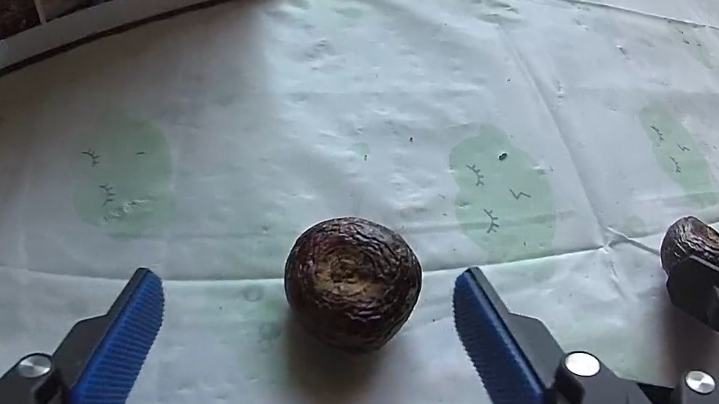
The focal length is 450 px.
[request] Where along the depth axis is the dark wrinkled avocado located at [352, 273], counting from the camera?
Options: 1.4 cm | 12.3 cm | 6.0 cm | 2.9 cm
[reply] 12.3 cm
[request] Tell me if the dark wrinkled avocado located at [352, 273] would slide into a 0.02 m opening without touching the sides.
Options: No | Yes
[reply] No
